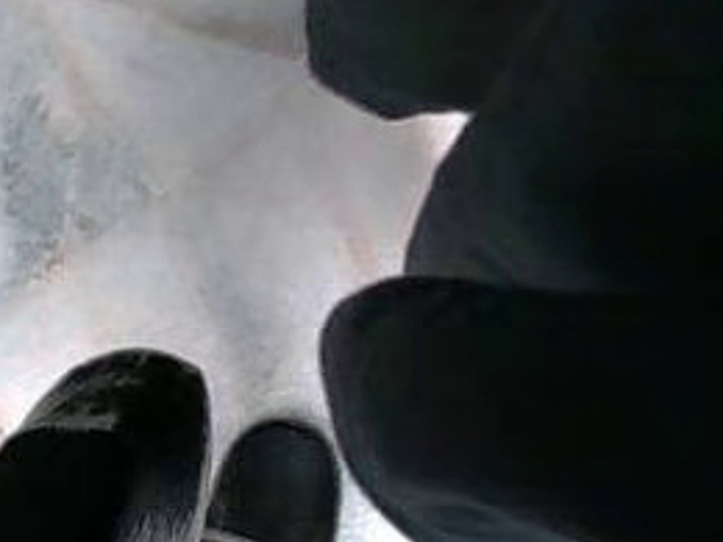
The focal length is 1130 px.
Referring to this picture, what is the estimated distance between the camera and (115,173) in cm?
61.5

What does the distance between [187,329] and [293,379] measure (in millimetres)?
65

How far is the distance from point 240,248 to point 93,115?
0.110 metres

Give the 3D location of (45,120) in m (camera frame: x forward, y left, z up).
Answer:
(0.612, 0.175, 0.083)

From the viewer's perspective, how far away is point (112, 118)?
2.014 feet

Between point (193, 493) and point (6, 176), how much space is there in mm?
547

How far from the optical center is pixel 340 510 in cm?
61.5

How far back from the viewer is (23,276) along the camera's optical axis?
0.613 metres

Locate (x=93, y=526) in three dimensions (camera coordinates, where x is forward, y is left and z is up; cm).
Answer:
(6.8, 1.6, -1.6)

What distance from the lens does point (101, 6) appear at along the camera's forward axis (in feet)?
2.008

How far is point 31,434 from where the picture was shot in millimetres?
76

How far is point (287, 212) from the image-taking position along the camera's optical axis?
62.0 cm

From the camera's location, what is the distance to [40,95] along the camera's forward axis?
611 mm

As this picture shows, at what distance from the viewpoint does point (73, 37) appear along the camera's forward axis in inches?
24.07

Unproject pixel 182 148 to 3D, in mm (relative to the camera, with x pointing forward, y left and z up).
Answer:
(616, 100, 68)
